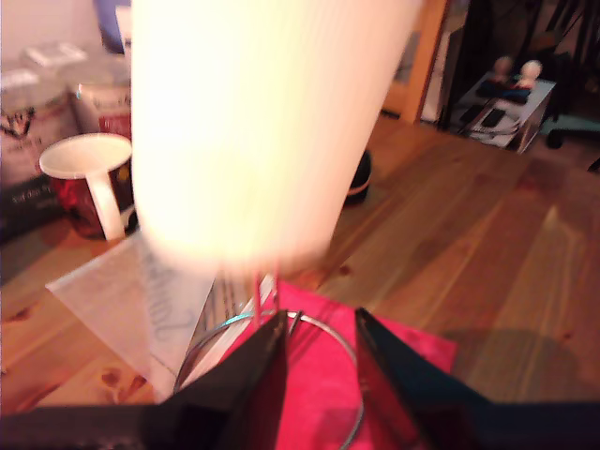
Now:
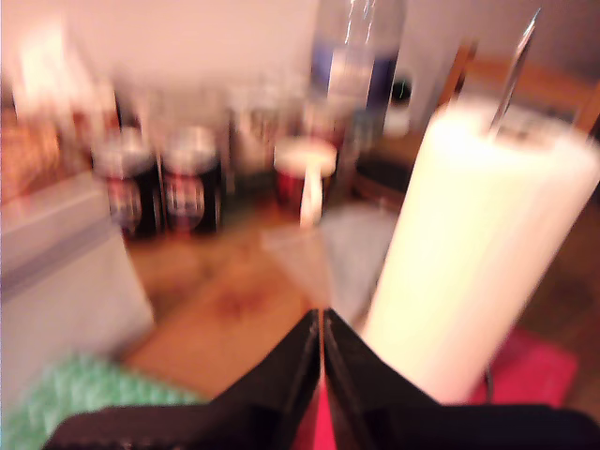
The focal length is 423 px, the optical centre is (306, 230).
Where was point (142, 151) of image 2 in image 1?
out of view
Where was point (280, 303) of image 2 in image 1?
[65, 369]
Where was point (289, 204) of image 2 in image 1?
[81, 215]
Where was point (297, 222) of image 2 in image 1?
[101, 235]
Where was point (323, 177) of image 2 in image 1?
[112, 170]
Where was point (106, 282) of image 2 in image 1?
out of view
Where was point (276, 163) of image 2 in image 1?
[42, 163]
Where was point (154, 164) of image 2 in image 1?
out of view
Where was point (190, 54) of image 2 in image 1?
out of view
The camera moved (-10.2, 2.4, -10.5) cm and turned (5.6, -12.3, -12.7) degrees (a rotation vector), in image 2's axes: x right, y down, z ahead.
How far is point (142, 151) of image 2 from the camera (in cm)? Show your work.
Match in image 1: out of view, so can't triangulate
Depth by eye: about 45.7 cm
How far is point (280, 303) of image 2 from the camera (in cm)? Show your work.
Match in image 1: (65, 369)
Lens distortion: small
Corrected for the turn = (65, 369) rotated by (-5.6, 12.3, 12.7) degrees = (142, 356)
Shift in x = 142 - 280 = -138 px
Pixels from centre = 142 - 306 = -164 px
Depth = (focal length * move right - pixels from centre * move ahead) / shift = (423 * (-10.2) - (-164) * (-10.5)) / (-138) = (-4314.6 - 1722) / (-138) = -6036.6 / (-138) = 43.7 cm
